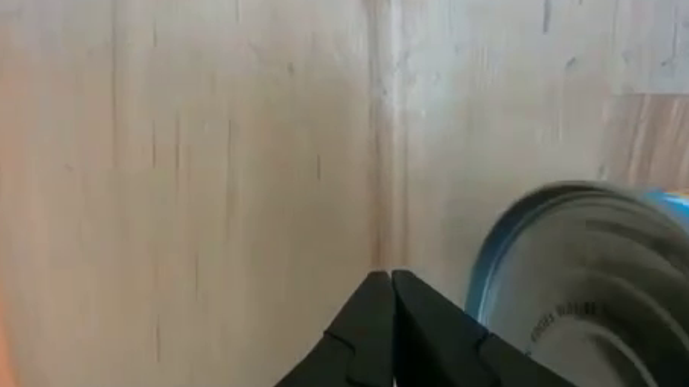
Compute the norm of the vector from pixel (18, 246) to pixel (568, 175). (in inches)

~5.1 in

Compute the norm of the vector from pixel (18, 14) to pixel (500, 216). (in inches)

~4.6 in

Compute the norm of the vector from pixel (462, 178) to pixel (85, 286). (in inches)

~3.6 in

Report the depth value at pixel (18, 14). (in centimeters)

~10.3 cm

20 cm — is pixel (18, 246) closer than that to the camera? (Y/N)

Y

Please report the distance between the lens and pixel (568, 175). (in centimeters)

~11.9 cm

